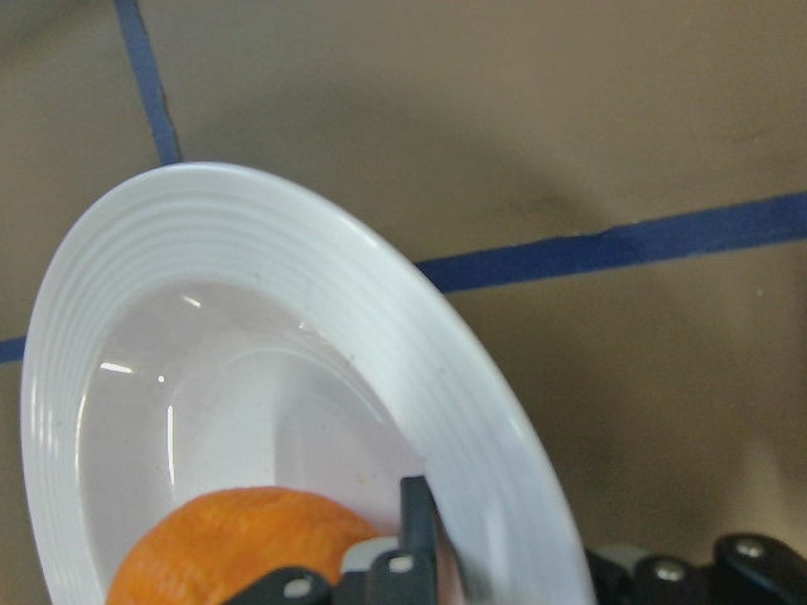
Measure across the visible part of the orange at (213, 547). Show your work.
Physical span: about 6.5 cm
Edge pixels: (121, 564), (364, 521)
Apparent span = sqrt((364 - 121)^2 + (564 - 521)^2) = 247 px
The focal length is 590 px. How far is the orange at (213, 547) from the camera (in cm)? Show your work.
Distance = focal length * physical span / apparent span = 590 * 6.5 / 247 = 15.5 cm
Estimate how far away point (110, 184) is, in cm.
20.5
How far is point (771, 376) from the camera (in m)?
0.132
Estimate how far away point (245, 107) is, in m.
0.173
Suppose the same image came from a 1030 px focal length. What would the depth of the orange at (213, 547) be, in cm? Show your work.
Distance = focal length * physical span / apparent span = 1030 * 6.5 / 247 = 27.1 cm
